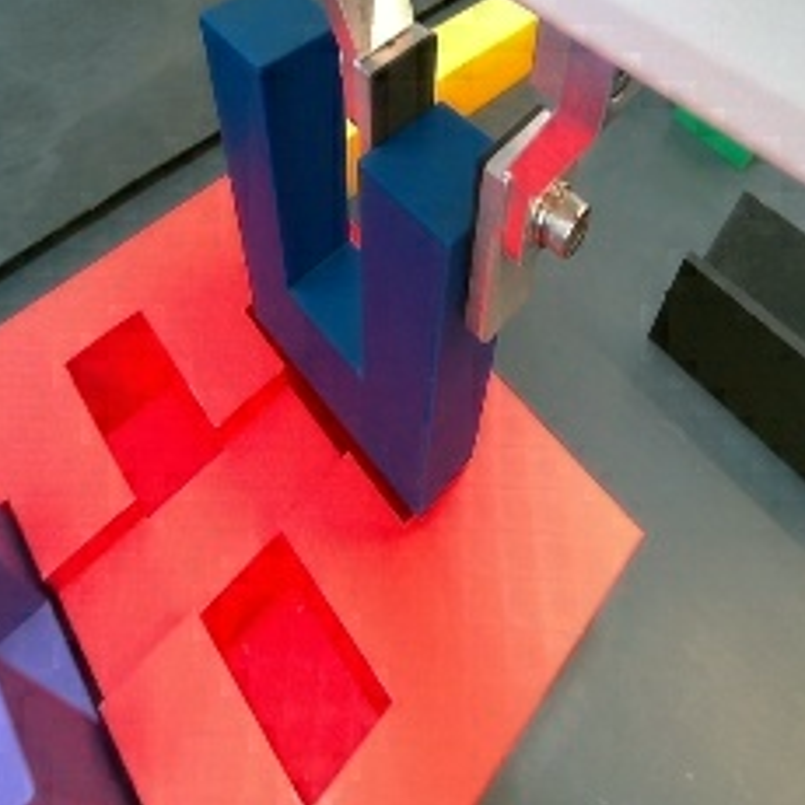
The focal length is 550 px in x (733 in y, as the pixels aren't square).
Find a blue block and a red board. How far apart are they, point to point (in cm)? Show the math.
Blue block: at (379, 334), depth: about 15.9 cm
Red board: at (435, 638), depth: about 18.3 cm
Offset in the image plane: about 7.7 cm
Depth offset = 18.3 - 15.9 = 2.4 cm
Distance = sqrt(offset in the image plane^2 + depth offset^2) = sqrt(7.7^2 + 2.4^2) = 8.1 cm
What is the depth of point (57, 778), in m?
0.125
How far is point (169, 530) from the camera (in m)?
0.206
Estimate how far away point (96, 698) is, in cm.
18.6
